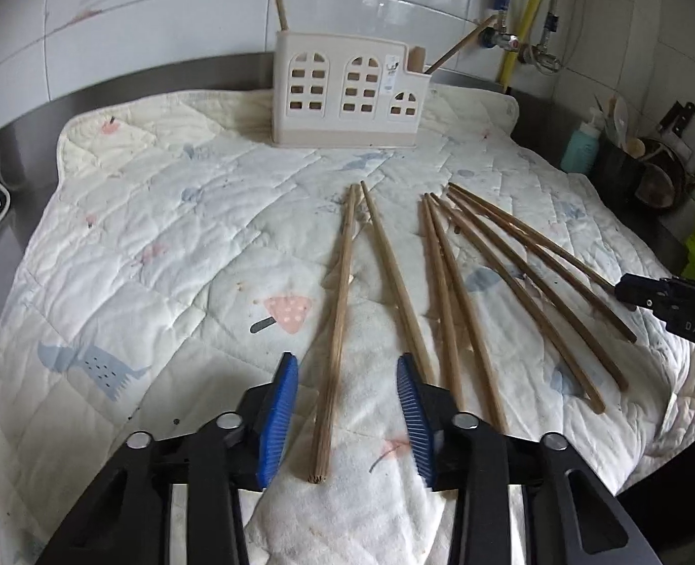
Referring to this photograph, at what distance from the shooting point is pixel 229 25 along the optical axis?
0.936 feet

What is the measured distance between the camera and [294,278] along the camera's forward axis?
0.189 meters

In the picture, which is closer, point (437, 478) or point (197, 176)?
point (437, 478)

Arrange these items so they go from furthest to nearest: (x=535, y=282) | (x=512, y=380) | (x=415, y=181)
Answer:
(x=415, y=181) > (x=535, y=282) > (x=512, y=380)

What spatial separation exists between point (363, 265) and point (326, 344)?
6.7cm

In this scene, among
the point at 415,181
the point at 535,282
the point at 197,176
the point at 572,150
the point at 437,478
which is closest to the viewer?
the point at 437,478

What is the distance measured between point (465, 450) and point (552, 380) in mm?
132

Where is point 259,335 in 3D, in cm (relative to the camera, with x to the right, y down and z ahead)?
(-4.6, 2.8, 15.7)

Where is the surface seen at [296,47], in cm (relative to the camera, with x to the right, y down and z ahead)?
(-5.4, -24.8, 26.0)

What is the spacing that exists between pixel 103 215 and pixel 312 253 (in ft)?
0.680

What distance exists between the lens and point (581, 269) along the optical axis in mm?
238

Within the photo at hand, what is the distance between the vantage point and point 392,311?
0.590 feet

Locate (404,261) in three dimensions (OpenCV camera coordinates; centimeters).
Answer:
(4.0, -1.5, 21.3)

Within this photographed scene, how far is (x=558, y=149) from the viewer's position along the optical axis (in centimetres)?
56.7

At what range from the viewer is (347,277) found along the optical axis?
0.634 ft

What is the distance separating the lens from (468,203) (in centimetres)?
29.0

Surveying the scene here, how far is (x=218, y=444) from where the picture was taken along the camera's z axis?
63 mm

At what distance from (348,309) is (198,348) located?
85 millimetres

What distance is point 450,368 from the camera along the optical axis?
0.153 m

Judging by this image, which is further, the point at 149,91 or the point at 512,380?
the point at 149,91

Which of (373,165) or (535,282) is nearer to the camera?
(535,282)

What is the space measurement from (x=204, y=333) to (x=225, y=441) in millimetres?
100

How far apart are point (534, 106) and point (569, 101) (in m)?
0.111
